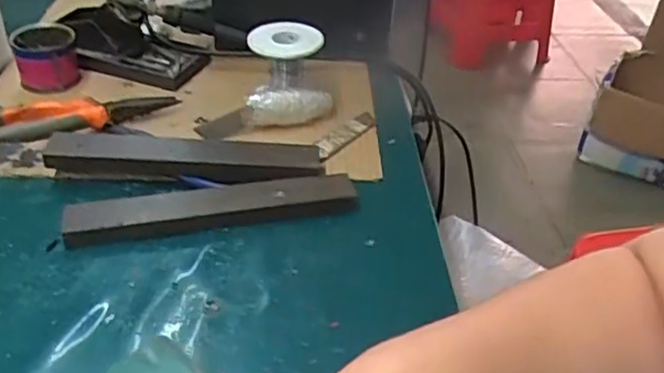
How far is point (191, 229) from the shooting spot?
0.483m

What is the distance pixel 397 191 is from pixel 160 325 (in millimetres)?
216

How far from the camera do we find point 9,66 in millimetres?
629

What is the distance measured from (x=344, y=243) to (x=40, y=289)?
0.208m

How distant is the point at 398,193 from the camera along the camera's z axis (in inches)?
20.81

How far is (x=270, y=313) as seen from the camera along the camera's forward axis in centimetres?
42.6

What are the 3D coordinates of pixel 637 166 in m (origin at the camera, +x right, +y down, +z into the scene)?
(0.901, -0.059, 1.950)

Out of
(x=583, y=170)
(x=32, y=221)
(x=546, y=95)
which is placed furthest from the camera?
(x=546, y=95)

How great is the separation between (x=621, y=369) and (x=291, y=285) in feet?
0.710

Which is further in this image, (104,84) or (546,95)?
(546,95)

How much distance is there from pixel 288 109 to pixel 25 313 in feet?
0.877

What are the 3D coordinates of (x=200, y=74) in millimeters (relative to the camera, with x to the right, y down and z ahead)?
(-133, -114, 670)

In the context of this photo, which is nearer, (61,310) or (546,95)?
(61,310)

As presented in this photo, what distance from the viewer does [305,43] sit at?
59.4cm

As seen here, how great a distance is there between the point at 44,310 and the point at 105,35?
321mm

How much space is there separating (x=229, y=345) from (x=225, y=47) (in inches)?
14.70

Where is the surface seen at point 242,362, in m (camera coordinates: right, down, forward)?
(-0.053, 0.104, 0.391)

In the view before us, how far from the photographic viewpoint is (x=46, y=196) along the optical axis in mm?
516

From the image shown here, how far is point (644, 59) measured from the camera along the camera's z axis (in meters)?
2.154

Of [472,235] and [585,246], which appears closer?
[472,235]

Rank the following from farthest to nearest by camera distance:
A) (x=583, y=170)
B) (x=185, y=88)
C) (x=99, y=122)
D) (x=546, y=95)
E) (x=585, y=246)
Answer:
(x=546, y=95), (x=583, y=170), (x=585, y=246), (x=185, y=88), (x=99, y=122)

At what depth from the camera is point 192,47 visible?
690mm

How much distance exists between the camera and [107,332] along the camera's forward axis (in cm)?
41.0
